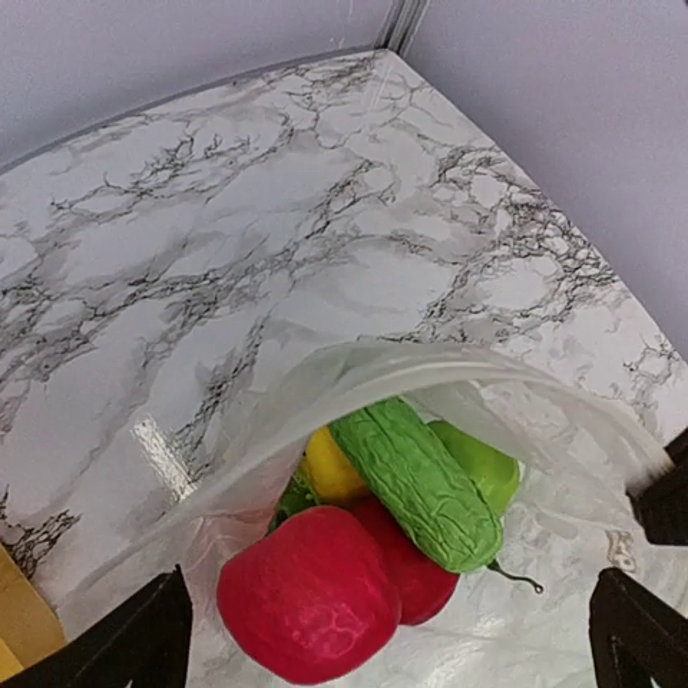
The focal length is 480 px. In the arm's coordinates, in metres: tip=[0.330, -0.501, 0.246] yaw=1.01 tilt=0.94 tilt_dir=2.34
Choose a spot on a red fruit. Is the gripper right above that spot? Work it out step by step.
Red fruit: at (307, 601)
Going straight down, the gripper lands at: (322, 595)
Offset right in the image ≈ -0.006 m
Offset up in the image ≈ -0.002 m
Image right, in the arm's axes = (cos(yaw), sin(yaw)) = (cos(1.01), sin(1.01)) = (0.532, 0.847)
Image up, in the arm's axes = (-sin(yaw), cos(yaw)) = (-0.847, 0.532)
Move = offset right · image right + offset up · image up = -0.006 · (0.532, 0.847) + (-0.002) · (-0.847, 0.532) = (-0.001, -0.006) m
Target = tip + move = (0.330, -0.501) + (-0.001, -0.006) = (0.329, -0.507) m
Length of the move = √((-0.001)² + (-0.006)²) = 0.006 m
Lined up (within 0.02 m)? 0.006 < 0.02, so yes
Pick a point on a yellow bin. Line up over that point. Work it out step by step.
Yellow bin: at (7, 631)
Going straight down, the gripper lands at: (322, 595)
Offset right in the image ≈ -0.136 m
Offset up in the image ≈ -0.035 m
Image right, in the arm's axes = (cos(yaw), sin(yaw)) = (cos(1.01), sin(1.01)) = (0.532, 0.847)
Image up, in the arm's axes = (-sin(yaw), cos(yaw)) = (-0.847, 0.532)
Move = offset right · image right + offset up · image up = -0.136 · (0.532, 0.847) + (-0.035) · (-0.847, 0.532) = (-0.043, -0.134) m
Target = tip + move = (0.330, -0.501) + (-0.043, -0.134) = (0.287, -0.635) m
Length of the move = √((-0.043)² + (-0.134)²) = 0.141 m
Lined up before moving (within 0.02 m)? 0.141 ≥ 0.02, so no
